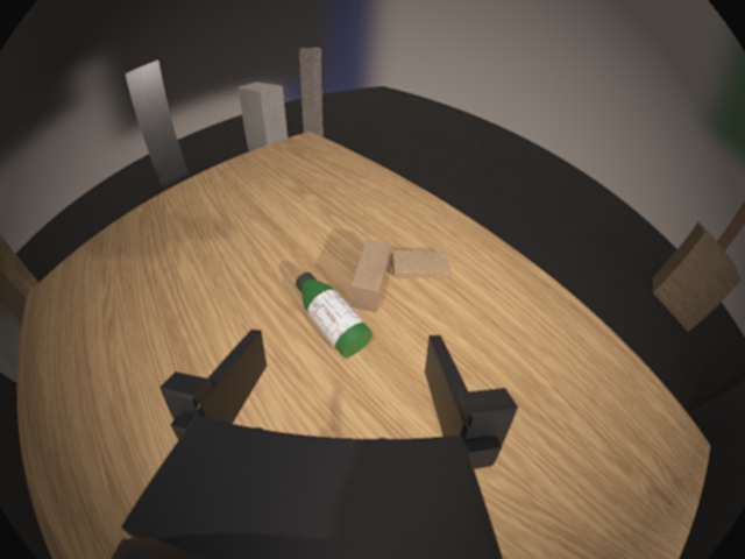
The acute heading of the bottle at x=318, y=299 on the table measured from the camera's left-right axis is 50°.
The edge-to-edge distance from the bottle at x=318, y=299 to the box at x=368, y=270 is 1 cm.
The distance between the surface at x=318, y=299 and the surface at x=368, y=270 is 8 cm.
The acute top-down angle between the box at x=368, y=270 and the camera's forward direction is 8°.
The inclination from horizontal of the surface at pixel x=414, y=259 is 0°.
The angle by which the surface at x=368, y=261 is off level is 0°.
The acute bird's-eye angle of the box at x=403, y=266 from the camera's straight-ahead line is 84°.
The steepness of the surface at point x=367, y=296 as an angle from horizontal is 90°.
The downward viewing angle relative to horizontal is 51°.
